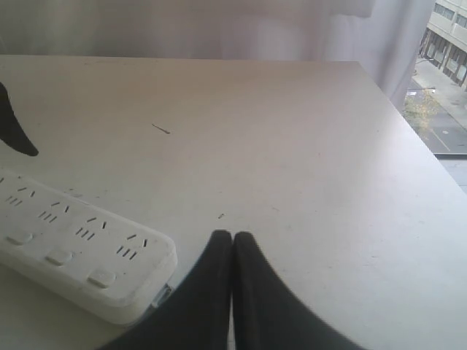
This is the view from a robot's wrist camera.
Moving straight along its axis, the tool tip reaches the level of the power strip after 4 inches.
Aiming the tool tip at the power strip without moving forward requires 3 inches left and 3 inches down.
